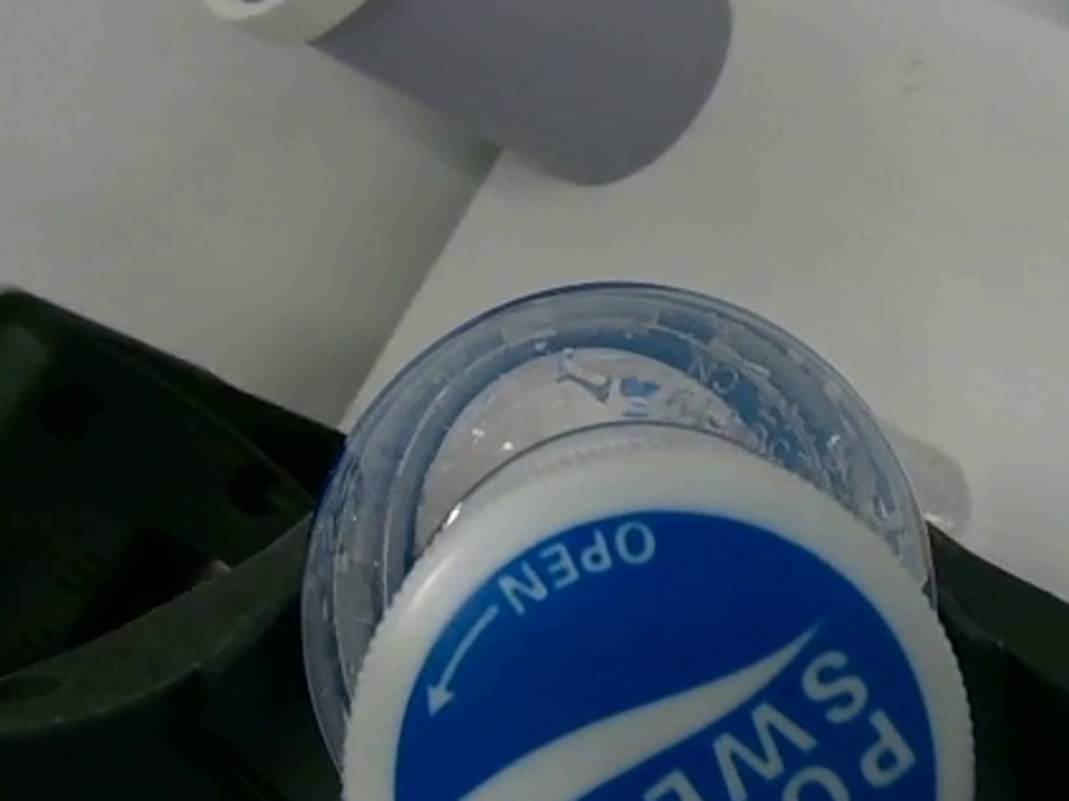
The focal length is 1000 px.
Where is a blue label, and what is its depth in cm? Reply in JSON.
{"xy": [663, 741], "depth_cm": 6.2}
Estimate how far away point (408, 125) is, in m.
0.905
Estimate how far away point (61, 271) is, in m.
0.788
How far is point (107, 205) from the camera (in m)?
0.787
